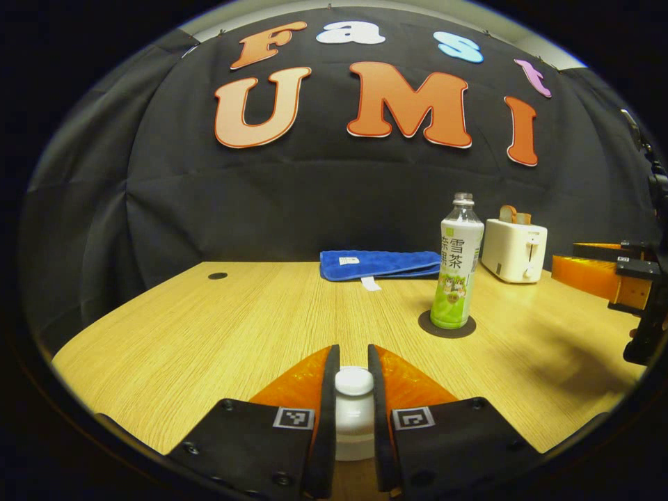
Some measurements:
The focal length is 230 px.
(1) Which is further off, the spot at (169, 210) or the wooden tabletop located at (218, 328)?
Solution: spot at (169, 210)
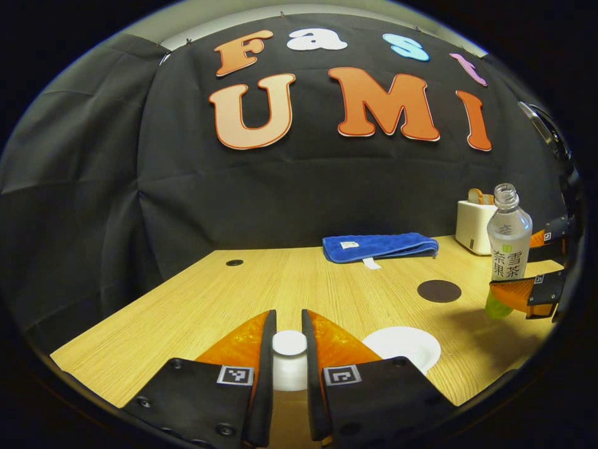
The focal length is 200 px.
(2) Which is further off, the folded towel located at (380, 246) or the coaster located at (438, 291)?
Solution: folded towel
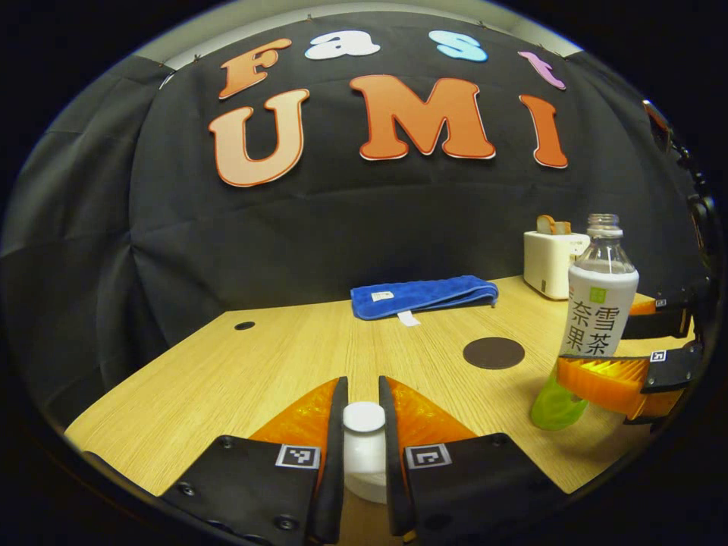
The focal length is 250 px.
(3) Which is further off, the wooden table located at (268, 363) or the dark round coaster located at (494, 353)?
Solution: wooden table
